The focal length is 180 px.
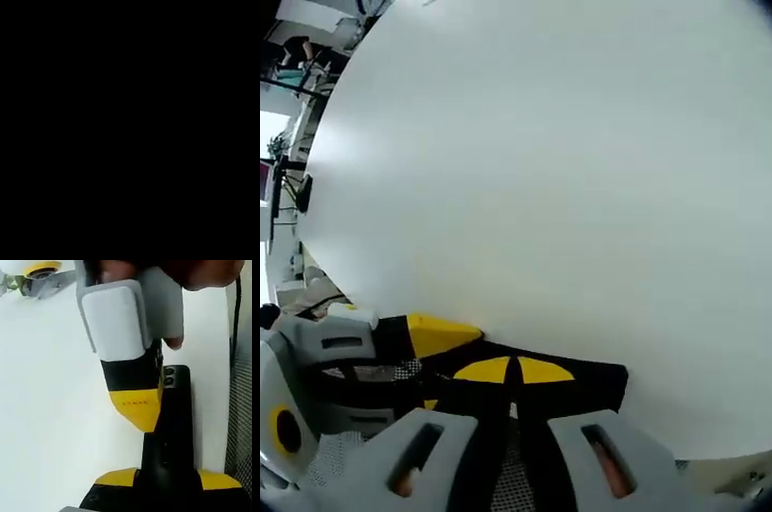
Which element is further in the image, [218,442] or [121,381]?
[218,442]

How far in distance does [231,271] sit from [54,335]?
0.940 feet

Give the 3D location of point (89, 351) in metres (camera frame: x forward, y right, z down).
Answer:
(0.233, -0.049, -0.045)

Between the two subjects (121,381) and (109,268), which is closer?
(109,268)

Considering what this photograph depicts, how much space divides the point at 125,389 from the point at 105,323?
37 mm

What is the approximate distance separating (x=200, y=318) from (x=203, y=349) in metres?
0.072

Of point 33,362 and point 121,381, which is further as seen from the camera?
point 33,362

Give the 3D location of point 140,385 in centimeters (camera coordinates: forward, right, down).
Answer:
(8.7, 0.7, 0.0)

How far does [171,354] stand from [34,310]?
1.279ft

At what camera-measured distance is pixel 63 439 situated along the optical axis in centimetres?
16.1

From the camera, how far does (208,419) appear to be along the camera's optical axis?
0.462 ft

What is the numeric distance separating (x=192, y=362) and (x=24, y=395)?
0.692ft

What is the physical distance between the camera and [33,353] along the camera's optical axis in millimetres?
266

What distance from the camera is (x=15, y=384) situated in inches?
9.00

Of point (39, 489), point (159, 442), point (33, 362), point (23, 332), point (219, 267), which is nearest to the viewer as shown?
point (219, 267)

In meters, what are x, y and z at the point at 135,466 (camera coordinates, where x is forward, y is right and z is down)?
(0.133, 0.005, 0.063)

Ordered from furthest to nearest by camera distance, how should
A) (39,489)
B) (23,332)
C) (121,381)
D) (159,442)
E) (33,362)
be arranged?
(23,332) → (33,362) → (39,489) → (159,442) → (121,381)

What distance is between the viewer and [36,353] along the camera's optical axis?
262 millimetres

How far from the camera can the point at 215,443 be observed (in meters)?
0.127

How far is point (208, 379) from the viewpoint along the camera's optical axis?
0.166 m

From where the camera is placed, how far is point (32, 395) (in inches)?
8.14

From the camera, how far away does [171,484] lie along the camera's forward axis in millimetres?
93

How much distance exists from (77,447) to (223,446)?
124 millimetres
